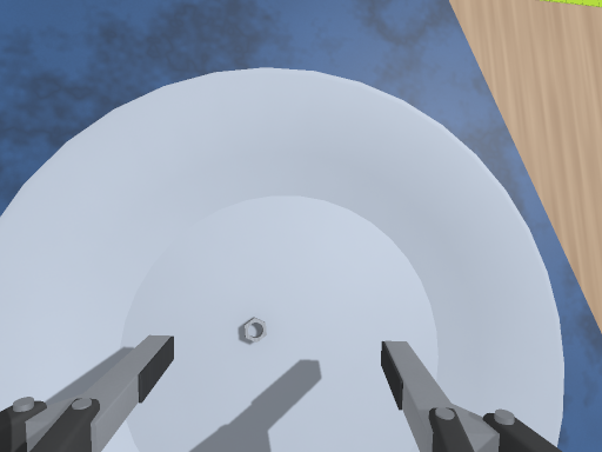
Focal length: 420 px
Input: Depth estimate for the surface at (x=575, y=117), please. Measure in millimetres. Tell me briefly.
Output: Looks like 253 mm.
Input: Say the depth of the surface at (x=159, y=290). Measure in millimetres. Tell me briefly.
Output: That's 187 mm.
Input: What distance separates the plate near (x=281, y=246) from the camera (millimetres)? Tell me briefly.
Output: It's 201 mm away.
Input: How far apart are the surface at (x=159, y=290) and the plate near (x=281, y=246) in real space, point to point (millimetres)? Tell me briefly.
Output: Somewhere around 59 mm.
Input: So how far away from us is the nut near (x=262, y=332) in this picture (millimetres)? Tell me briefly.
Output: Roughly 190 mm.
